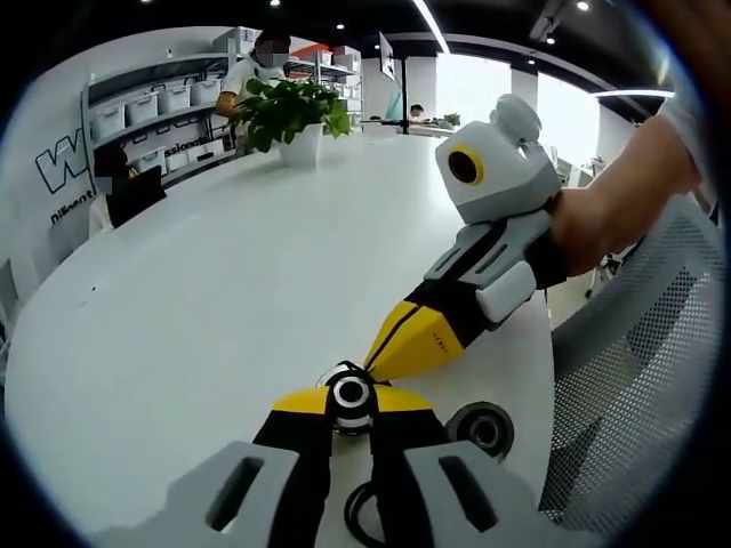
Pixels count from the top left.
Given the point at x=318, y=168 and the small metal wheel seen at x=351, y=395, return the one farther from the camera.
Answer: The point at x=318, y=168 is the more distant one.
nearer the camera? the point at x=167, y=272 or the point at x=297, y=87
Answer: The point at x=167, y=272 sits closer.
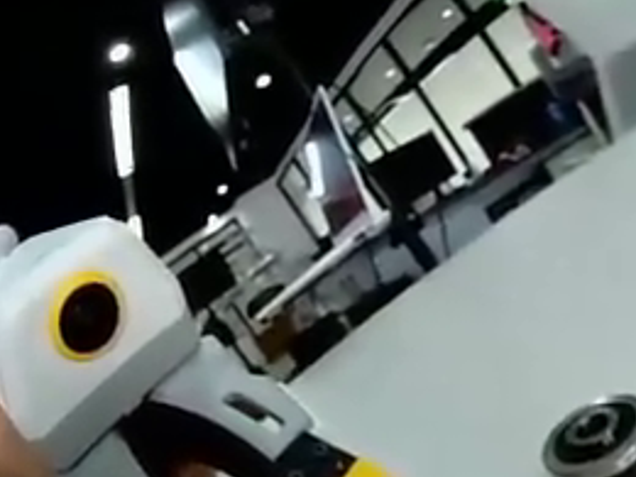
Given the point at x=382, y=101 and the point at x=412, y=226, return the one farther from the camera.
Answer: The point at x=382, y=101 is the more distant one.
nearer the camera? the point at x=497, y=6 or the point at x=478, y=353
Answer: The point at x=478, y=353 sits closer.
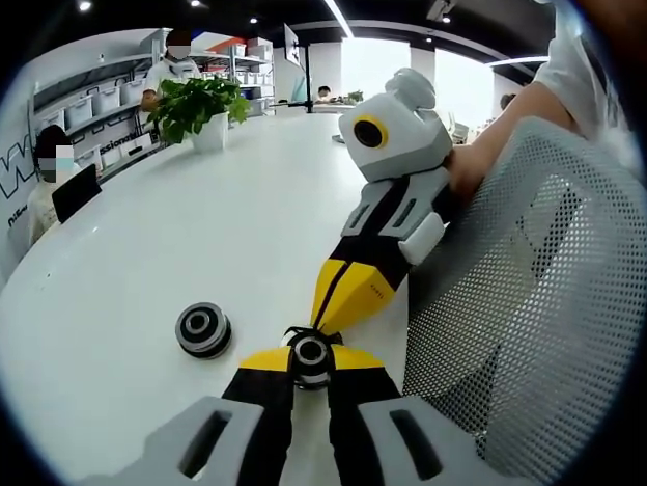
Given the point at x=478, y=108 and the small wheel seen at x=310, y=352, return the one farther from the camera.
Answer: The point at x=478, y=108 is the more distant one.
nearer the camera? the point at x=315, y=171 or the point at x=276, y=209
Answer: The point at x=276, y=209 sits closer.
